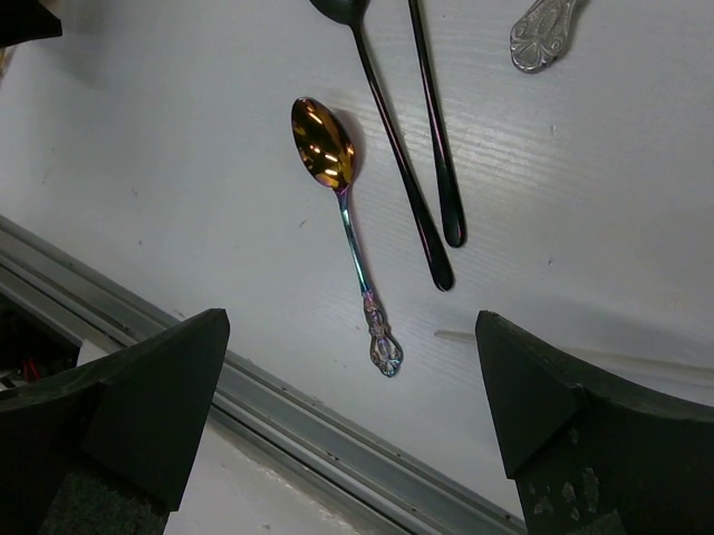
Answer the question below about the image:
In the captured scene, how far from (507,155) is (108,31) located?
1.062ft

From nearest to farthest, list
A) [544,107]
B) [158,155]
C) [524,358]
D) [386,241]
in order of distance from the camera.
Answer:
[524,358]
[544,107]
[386,241]
[158,155]

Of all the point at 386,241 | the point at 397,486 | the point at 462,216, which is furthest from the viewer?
the point at 397,486

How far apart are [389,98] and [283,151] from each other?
3.00 inches

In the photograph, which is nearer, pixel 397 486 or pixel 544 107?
pixel 544 107

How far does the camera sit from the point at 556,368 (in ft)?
0.30

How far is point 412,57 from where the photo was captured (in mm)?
227

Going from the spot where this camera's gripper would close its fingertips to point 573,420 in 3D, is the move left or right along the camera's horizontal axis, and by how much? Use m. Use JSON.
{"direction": "right", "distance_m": 0.044}

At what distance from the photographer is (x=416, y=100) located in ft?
0.75

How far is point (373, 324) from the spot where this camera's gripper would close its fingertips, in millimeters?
109

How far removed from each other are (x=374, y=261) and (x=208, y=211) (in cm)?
13.5

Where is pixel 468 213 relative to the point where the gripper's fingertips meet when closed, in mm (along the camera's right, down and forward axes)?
(57, -45, 75)

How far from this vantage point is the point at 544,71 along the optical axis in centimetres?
19.9

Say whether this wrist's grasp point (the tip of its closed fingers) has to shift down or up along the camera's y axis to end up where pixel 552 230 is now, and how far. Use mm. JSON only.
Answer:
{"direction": "up", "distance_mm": 35}

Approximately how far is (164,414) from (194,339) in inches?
0.93

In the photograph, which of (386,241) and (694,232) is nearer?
(694,232)

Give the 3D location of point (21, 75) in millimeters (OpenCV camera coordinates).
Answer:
(-319, -175, 400)

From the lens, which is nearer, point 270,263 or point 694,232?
point 694,232

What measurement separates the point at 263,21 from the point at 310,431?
27.0 cm

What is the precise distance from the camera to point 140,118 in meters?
0.33

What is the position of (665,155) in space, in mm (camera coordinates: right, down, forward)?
(125, -46, 182)

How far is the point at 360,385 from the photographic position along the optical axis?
0.878 feet

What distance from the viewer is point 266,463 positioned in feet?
1.02

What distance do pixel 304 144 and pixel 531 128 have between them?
119mm

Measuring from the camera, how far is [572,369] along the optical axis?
9.2cm

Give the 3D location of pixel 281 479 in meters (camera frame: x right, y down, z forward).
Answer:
(-0.059, 0.150, 0.303)

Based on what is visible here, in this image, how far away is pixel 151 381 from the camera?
0.321 ft
